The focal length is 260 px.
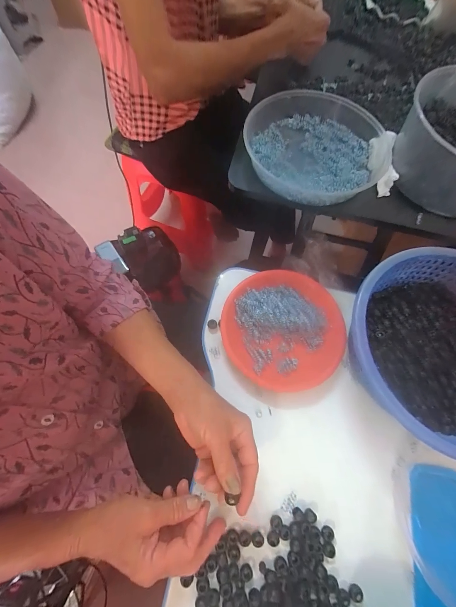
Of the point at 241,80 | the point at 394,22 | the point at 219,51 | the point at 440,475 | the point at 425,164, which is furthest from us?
the point at 394,22

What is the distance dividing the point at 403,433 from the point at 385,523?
0.390 feet

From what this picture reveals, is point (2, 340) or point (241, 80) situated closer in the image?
point (2, 340)

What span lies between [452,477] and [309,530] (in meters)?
0.219

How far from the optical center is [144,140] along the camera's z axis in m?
0.667

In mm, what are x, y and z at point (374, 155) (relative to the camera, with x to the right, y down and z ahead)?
(246, -248, 435)

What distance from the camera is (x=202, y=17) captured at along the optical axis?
1.808 feet

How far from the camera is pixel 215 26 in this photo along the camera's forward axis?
612 millimetres

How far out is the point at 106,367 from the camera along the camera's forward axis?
0.403 m

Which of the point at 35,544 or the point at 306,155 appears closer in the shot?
the point at 35,544

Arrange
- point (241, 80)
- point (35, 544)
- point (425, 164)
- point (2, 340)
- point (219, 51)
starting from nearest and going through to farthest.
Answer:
1. point (2, 340)
2. point (35, 544)
3. point (425, 164)
4. point (219, 51)
5. point (241, 80)

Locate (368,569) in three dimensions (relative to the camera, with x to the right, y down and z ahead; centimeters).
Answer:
(17.6, 33.3, 32.5)

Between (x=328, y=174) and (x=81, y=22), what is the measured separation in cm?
258.1

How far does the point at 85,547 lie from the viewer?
0.871 feet

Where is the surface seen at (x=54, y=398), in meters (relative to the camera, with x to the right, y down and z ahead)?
(-0.201, 0.110, 0.301)

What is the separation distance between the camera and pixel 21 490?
12.17 inches

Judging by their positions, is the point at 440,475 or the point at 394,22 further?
the point at 394,22

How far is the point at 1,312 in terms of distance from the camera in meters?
0.214

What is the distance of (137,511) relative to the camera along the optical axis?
28.0 cm

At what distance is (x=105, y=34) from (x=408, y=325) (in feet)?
2.576

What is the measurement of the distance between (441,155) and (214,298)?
40.8 centimetres

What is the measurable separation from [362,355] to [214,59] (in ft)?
1.841

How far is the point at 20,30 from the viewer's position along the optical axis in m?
1.681
